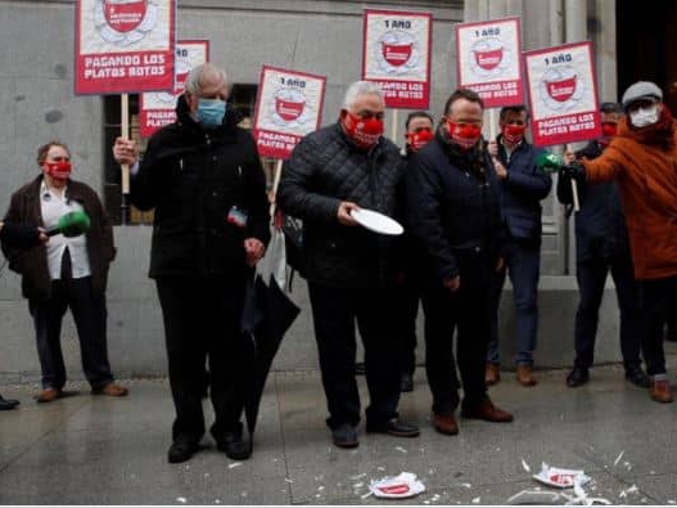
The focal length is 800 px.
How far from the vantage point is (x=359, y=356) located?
23.0 ft

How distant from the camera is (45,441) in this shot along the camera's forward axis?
15.9 feet

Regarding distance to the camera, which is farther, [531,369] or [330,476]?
[531,369]

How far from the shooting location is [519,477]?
3.72 m

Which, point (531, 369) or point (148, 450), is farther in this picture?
point (531, 369)

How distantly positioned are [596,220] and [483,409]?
1.89 m

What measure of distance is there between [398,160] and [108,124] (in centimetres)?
370

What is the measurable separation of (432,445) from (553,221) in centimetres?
341

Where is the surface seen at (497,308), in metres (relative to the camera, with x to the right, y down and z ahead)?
(1.31, 0.44, 6.48)

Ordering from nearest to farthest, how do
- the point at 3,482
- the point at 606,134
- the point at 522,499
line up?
the point at 522,499 → the point at 3,482 → the point at 606,134

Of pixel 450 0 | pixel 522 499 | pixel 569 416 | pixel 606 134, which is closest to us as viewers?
pixel 522 499

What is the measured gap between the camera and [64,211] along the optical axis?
246 inches

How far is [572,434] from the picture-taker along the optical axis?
4.48 metres

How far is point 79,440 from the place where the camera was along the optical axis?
484cm

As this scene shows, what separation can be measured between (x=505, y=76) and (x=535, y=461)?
3135 millimetres

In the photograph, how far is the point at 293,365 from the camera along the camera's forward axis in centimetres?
705

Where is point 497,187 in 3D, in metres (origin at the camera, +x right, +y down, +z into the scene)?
(0.96, -0.40, 4.76)

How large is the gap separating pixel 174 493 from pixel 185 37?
4689 millimetres

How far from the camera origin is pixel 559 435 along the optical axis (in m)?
4.45

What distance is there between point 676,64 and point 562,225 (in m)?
3.59

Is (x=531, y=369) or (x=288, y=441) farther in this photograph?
(x=531, y=369)

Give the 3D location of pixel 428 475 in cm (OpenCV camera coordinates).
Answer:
(43, 106, 381)

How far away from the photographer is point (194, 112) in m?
4.20
